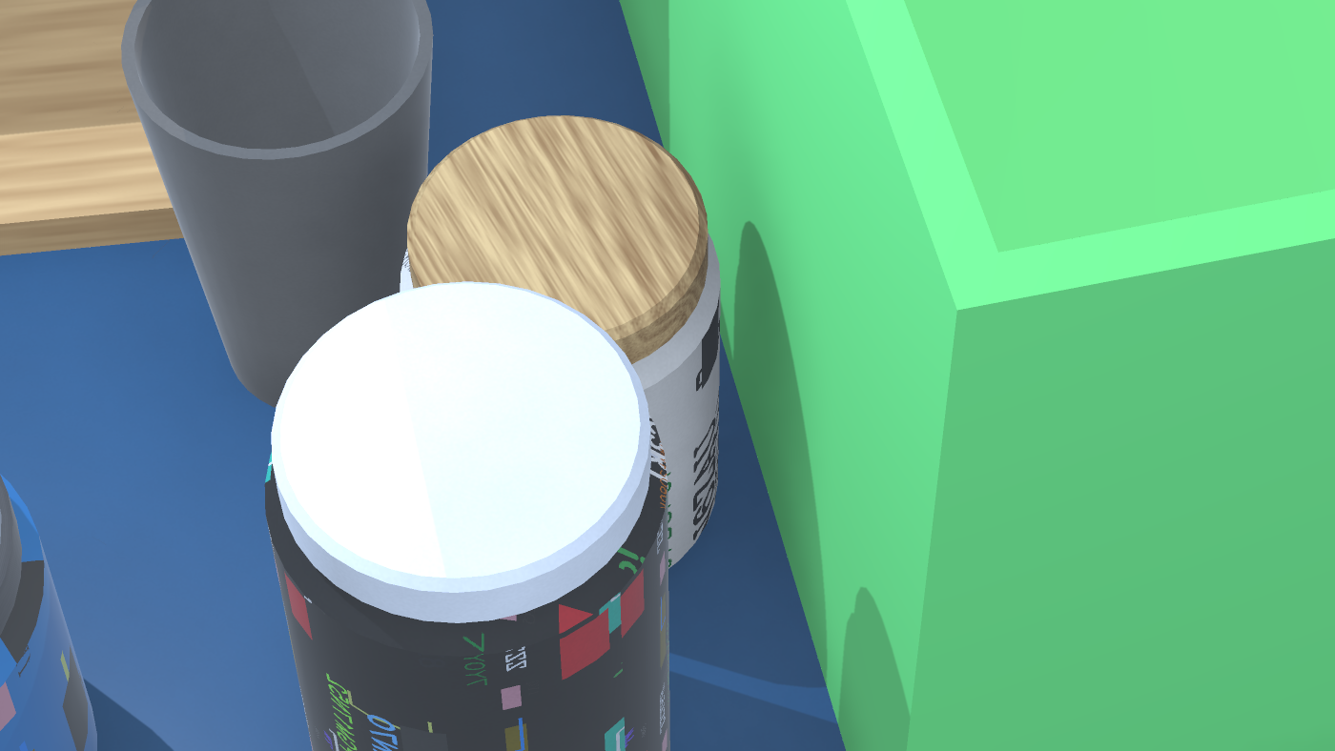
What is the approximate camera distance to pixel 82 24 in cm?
85.1

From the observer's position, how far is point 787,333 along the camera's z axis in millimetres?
704

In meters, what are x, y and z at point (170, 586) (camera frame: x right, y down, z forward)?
(-0.121, 0.051, 0.760)

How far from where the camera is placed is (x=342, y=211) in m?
0.716

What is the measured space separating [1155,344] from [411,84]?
0.216 metres

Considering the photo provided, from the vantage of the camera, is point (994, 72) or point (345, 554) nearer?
point (345, 554)

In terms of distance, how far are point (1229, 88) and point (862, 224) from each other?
0.280 metres

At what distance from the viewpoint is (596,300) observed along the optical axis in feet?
2.225

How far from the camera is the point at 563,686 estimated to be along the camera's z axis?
626mm

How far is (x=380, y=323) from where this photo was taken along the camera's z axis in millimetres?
629

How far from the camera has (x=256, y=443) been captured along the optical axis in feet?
2.575

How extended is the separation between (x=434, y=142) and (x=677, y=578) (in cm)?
15.3

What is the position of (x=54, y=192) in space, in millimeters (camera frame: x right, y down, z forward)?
(-160, -48, 816)

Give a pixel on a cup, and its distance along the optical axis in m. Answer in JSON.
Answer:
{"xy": [295, 205], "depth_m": 0.708}

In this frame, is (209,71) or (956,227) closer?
(956,227)

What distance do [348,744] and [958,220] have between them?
0.630 ft

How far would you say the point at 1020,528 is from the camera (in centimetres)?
59.5

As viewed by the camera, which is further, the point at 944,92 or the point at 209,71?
the point at 944,92
